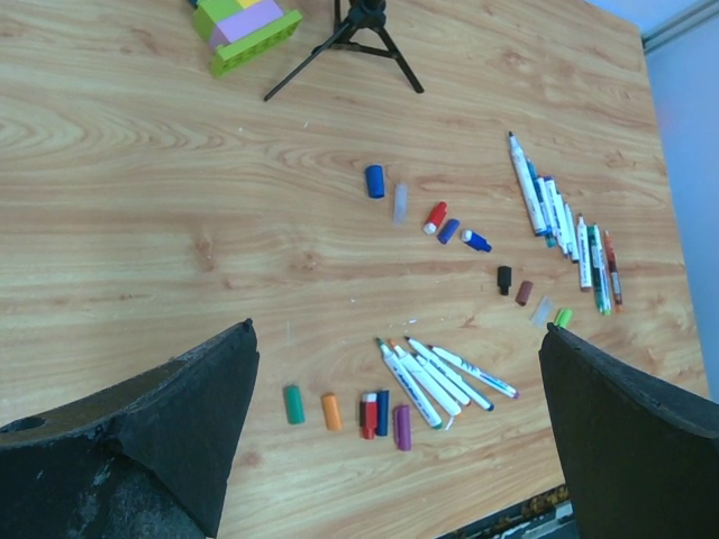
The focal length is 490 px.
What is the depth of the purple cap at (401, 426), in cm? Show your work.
Physical size ≈ 4.2 cm
Endpoints: (400, 405), (404, 450)
Size in pixels = sqrt((404 - 400)^2 + (450 - 405)^2) = 45 px
Depth = focal length * physical size / size in pixels = 490 * 4.2 / 45 = 45.7 cm
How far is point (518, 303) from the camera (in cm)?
58.4
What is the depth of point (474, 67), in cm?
61.4
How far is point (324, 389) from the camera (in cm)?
43.2
